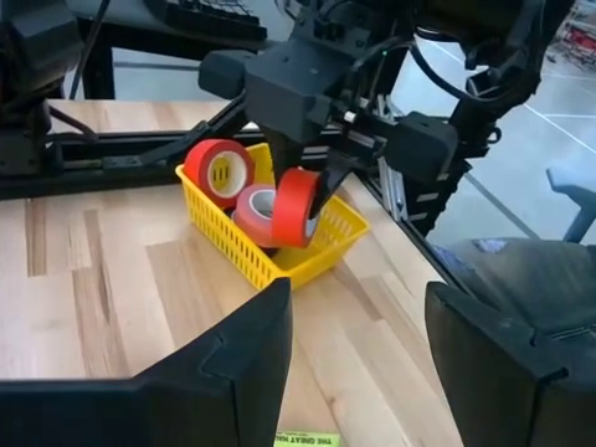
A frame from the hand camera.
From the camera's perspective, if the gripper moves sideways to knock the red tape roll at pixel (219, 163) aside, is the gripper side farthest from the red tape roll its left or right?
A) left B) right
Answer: B
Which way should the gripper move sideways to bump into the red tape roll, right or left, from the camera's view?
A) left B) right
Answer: A
